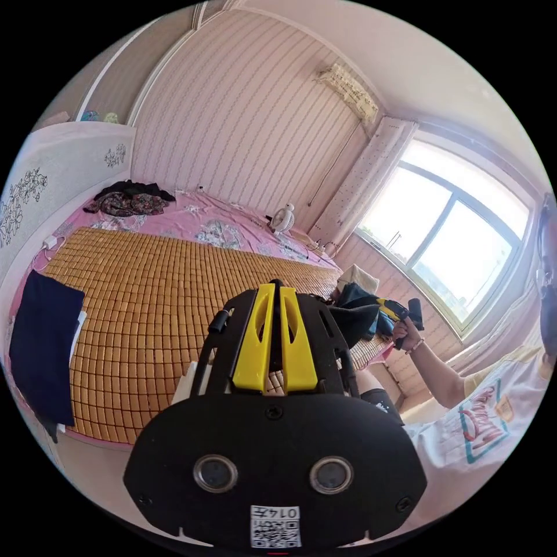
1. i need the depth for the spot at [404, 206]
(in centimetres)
171.1
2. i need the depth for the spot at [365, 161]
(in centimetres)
181.8
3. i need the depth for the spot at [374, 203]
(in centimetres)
195.6
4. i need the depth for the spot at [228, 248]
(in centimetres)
93.1
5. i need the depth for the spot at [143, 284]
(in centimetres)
45.6
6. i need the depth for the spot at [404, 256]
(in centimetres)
171.3
